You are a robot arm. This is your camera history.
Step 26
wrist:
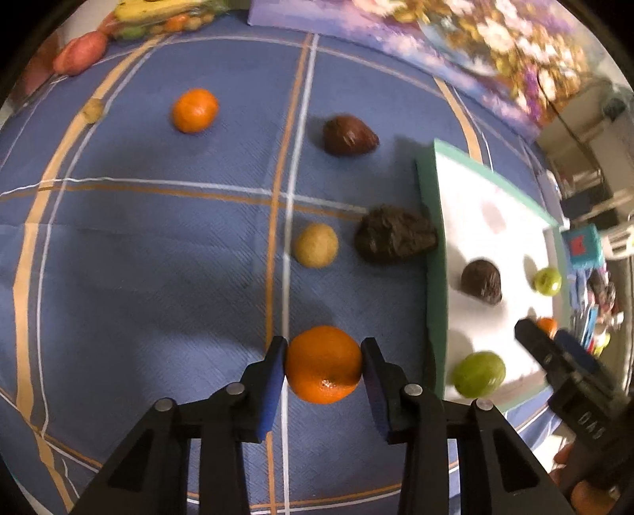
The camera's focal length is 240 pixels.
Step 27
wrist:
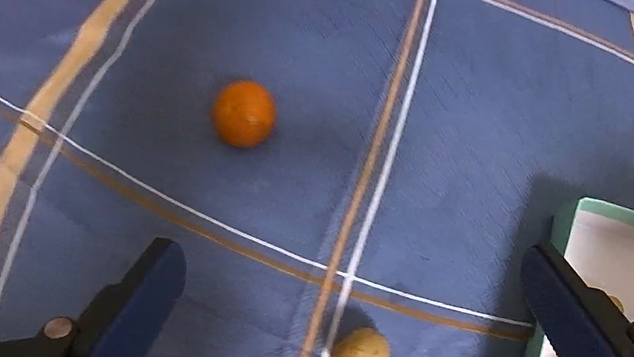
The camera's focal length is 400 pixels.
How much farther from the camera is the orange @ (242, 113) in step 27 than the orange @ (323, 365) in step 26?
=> 0.109 m
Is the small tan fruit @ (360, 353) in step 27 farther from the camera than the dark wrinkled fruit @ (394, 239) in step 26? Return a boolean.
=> True
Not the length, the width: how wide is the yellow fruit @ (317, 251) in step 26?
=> 0.026 m
